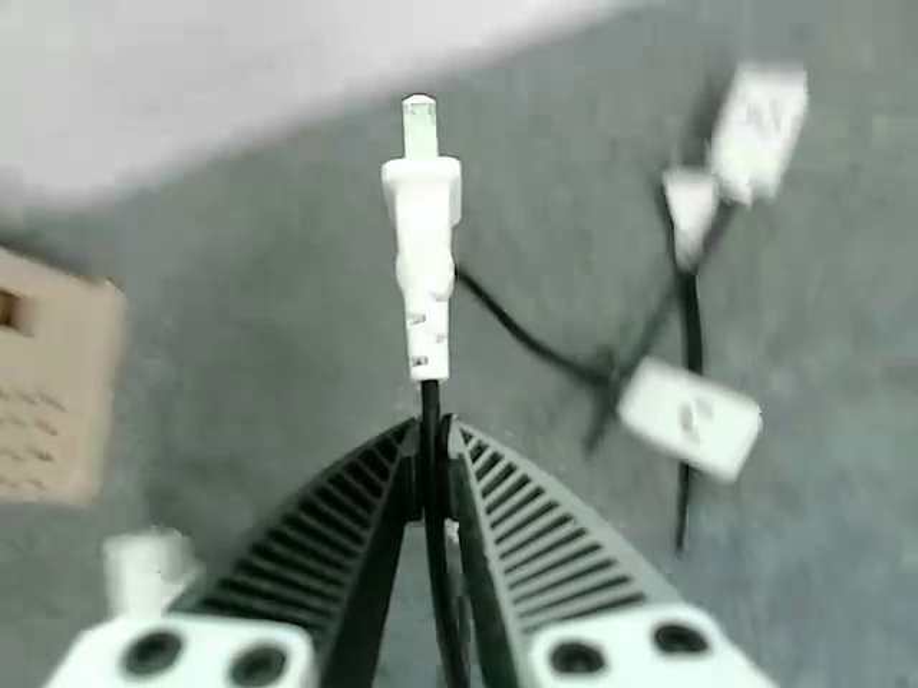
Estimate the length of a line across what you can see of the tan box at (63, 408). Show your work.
True size ≈ 14.1 cm
Opposite edges: (63, 271), (63, 502)
Size in the image = 502 - 271 = 231 px
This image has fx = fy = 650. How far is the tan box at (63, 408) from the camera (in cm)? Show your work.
Depth = focal length · true size / size in the image = 650 · 14.1 / 231 = 39.7 cm
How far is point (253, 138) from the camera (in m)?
0.419
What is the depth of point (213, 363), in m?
0.383
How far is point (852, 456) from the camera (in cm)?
25.4
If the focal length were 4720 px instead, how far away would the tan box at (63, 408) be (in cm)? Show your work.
Depth = focal length · true size / size in the image = 4720 · 14.1 / 231 = 288.1 cm
